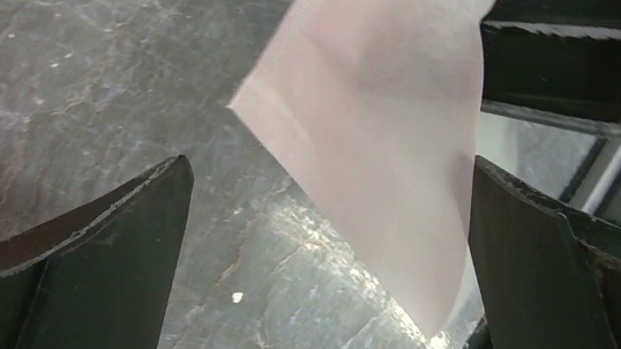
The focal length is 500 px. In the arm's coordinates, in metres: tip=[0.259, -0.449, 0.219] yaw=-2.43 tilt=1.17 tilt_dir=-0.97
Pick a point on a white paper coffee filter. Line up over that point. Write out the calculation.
White paper coffee filter: at (354, 102)
Where the gripper would land: (303, 181)
Offset right in the image ≈ 0.010 m
Offset up in the image ≈ 0.023 m
Image right, in the arm's axes = (cos(yaw), sin(yaw)) = (cos(-2.43), sin(-2.43)) = (-0.757, -0.653)
Image up, in the arm's axes = (-sin(yaw), cos(yaw)) = (0.653, -0.757)
Move = offset right × image right + offset up × image up = 0.010 × (-0.757, -0.653) + 0.023 × (0.653, -0.757) = (0.007, -0.024) m
New position = tip + move = (0.259, -0.449) + (0.007, -0.024) = (0.266, -0.473) m
Distance to move = √(0.007² + (-0.024)²) = 0.025 m
Lined up to begin with (within 0.02 m)? 0.025 ≥ 0.02, so no
